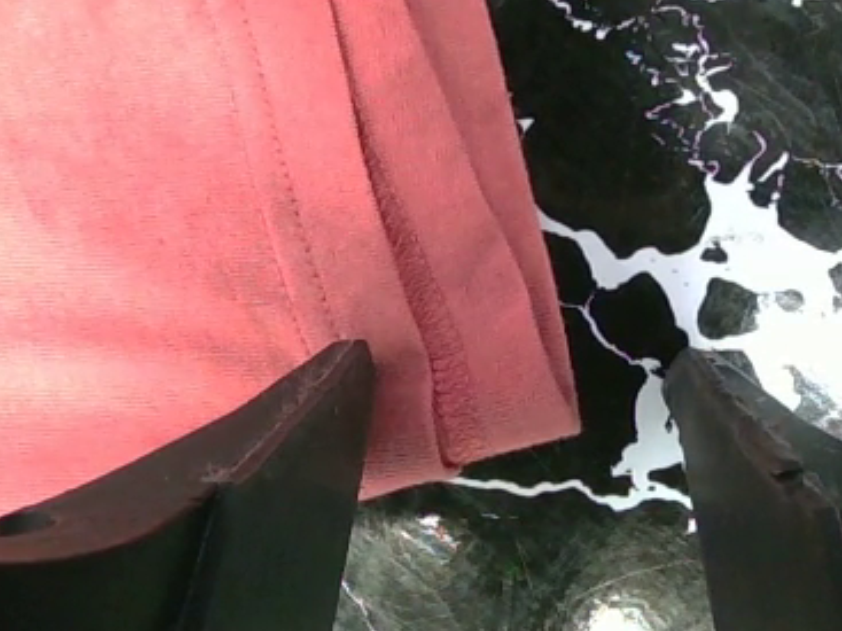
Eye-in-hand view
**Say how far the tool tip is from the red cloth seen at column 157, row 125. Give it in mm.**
74 mm

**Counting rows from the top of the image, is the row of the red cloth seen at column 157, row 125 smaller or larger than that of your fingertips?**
smaller

